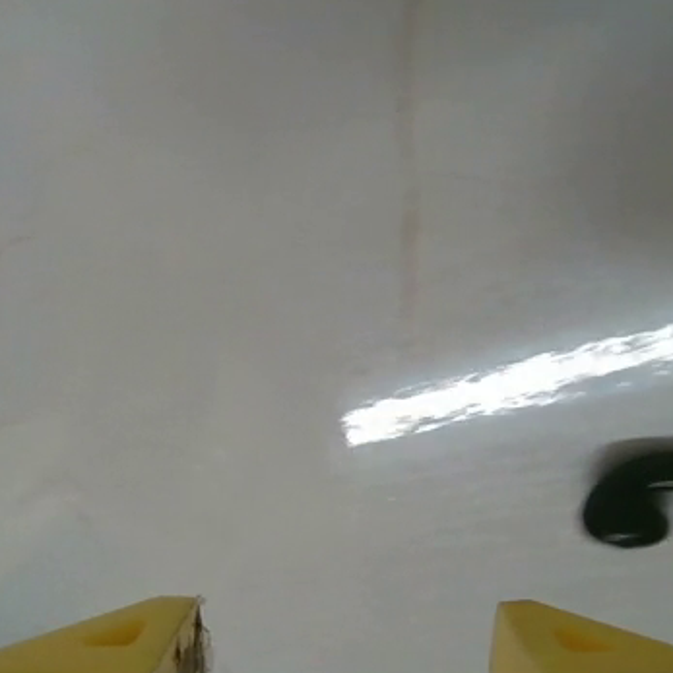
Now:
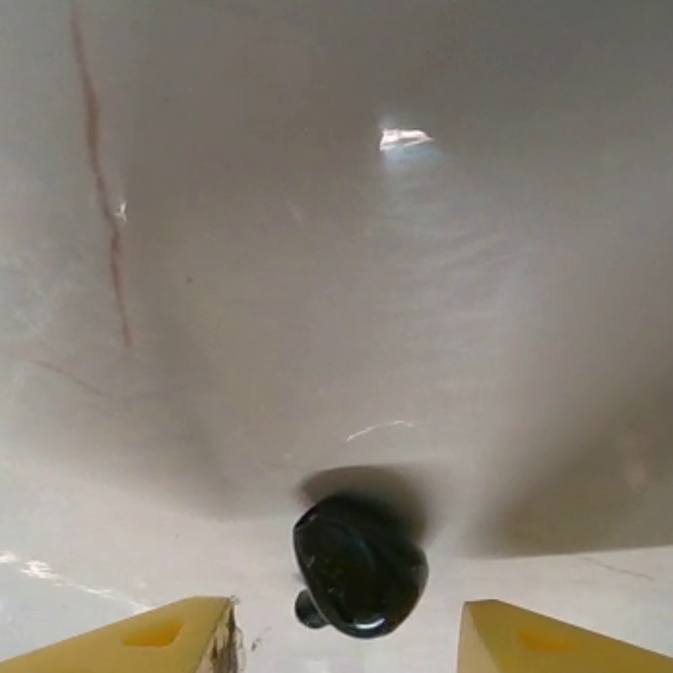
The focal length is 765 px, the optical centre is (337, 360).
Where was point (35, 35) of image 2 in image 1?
[400, 199]
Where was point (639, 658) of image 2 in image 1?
on the gripper
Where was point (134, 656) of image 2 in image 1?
on the gripper
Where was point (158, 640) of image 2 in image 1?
on the gripper
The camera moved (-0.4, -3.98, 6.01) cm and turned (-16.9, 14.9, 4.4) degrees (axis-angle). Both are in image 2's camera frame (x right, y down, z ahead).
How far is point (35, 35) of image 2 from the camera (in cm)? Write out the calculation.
In image 1: (400, 199)
Lens distortion: small
Without the rotation = (400, 199) rotated by (16.9, -14.9, -4.4) degrees = (170, -63)
Shift in x = 170 - 35 = 135 px
Pixels from centre = 170 - 337 = -167 px
Depth = (focal length * move right - pixels from centre * move ahead) / shift = (765 * (-0.4) - (-167) * 6.01) / 135 = (-306 - (-1003.67)) / 135 = 697.67 / 135 = 5.2 cm
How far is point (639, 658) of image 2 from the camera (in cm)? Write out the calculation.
In image 1: it moves with the camera, so can't triangulate
Depth by eye: about 7.4 cm
